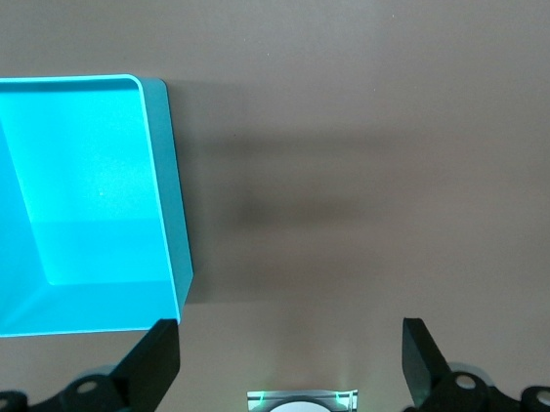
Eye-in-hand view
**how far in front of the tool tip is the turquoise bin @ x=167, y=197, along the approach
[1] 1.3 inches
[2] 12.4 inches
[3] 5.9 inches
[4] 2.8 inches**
[2] 12.4 inches

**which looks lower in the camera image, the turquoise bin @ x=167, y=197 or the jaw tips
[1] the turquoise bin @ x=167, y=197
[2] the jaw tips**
[2] the jaw tips

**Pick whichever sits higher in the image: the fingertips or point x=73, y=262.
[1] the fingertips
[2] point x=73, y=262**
[2] point x=73, y=262

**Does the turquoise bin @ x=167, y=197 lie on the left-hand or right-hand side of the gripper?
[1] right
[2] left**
[2] left

